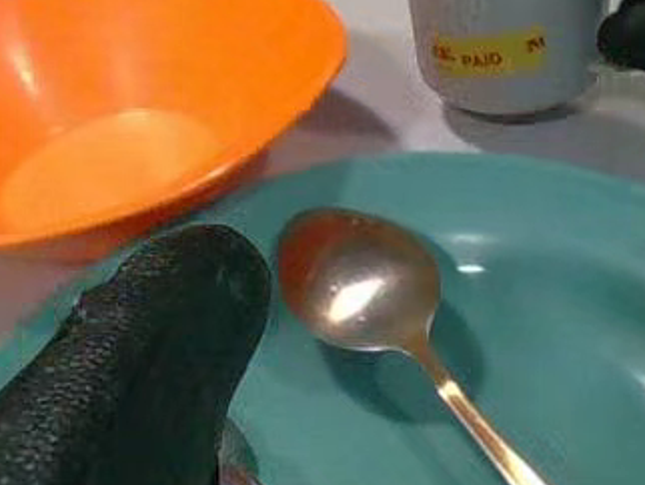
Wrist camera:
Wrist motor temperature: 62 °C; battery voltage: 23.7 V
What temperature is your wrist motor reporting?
62 °C.
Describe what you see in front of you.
A shiny metal spoon lies on a teal plate, with an orange bowl at the upper left. Behind them, at the top right, is part of a whitish container with a yellow label, standing on a pale surface. A dark, textured gripper finger reaches in from the lower left.
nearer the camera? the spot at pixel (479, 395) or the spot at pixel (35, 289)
the spot at pixel (479, 395)
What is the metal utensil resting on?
The teal plate.
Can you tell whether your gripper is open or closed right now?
No, only one dark finger is clearly in view, so I can't tell for sure.
